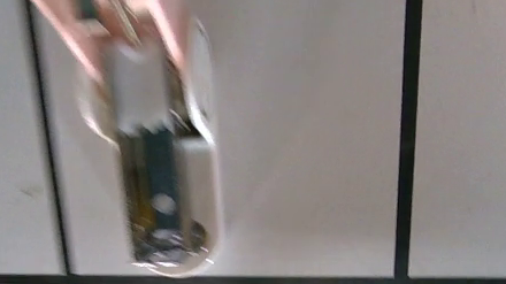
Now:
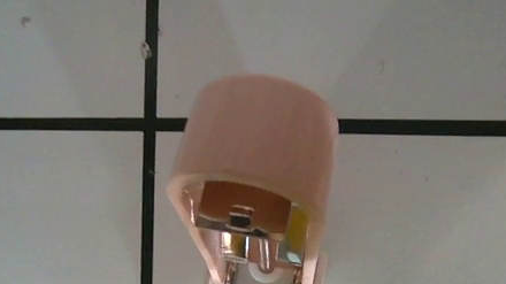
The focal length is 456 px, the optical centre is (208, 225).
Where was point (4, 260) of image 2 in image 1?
out of view
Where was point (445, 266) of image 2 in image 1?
[336, 39]
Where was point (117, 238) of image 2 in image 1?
[6, 64]
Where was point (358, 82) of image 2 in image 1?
out of view
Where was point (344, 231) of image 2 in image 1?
[233, 17]
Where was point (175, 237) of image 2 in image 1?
[64, 53]
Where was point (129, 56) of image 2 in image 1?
out of view
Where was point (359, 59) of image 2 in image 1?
out of view
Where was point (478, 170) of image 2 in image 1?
out of view
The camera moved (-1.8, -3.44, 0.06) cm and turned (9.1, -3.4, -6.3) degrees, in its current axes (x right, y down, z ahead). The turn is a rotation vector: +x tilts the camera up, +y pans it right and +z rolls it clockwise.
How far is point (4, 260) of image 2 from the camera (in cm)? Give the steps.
Match in image 1: out of view, so can't triangulate
Estimated depth ~ 14.9 cm
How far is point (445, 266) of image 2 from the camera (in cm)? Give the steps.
Match in image 1: (336, 39)
Lens distortion: small
With the camera's turn undone = (336, 39) rotated by (-9.1, 3.4, 6.3) degrees = (374, 132)
Disparity in y = 132 - 266 = -134 px
Pixels from centre = 132 - 225 = -93 px
Depth = (focal length * move down - pixels from centre * move ahead) / disparity = (456 * (-3.44) - (-93) * 0.06) / (-134) = (-1568.64 - (-5.58)) / (-134) = -1563.06 / (-134) = 11.7 cm
